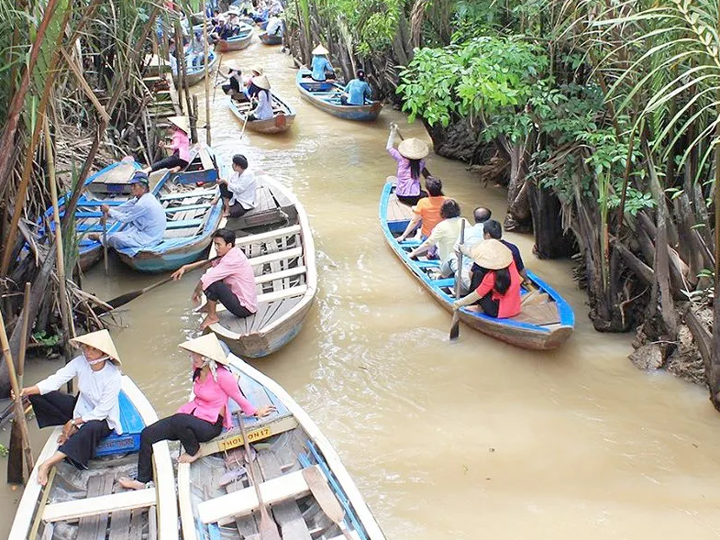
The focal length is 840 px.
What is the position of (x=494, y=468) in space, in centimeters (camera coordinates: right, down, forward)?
(90, 134, 584)

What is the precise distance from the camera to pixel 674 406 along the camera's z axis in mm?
6531

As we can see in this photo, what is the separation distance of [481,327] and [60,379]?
380 centimetres

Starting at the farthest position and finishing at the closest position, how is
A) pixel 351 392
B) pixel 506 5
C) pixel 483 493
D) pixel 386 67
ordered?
pixel 386 67
pixel 506 5
pixel 351 392
pixel 483 493

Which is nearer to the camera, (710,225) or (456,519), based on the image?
(456,519)

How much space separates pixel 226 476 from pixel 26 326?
1.66 meters

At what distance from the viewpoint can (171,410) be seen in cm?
658

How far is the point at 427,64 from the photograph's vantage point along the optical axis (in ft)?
25.1

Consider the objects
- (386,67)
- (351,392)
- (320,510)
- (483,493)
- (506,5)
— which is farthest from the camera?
(386,67)

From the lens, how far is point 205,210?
993 centimetres

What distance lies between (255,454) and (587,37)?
390 cm

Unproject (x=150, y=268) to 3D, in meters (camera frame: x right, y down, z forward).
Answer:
(-2.16, -0.02, 8.63)

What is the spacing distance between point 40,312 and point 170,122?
560 cm

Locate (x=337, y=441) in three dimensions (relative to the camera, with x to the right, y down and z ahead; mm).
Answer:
(-172, 1246, 6223)

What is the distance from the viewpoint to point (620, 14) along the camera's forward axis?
5.68m

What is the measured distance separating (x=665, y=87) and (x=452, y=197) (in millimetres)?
7778

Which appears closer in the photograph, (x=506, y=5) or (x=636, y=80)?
(x=636, y=80)

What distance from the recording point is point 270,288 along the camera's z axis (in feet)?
26.9

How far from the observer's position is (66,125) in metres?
8.48

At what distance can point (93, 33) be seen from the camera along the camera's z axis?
7.66 metres

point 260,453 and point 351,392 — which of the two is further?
point 351,392

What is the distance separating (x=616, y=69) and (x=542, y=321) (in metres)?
2.10

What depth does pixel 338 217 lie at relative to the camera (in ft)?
36.5
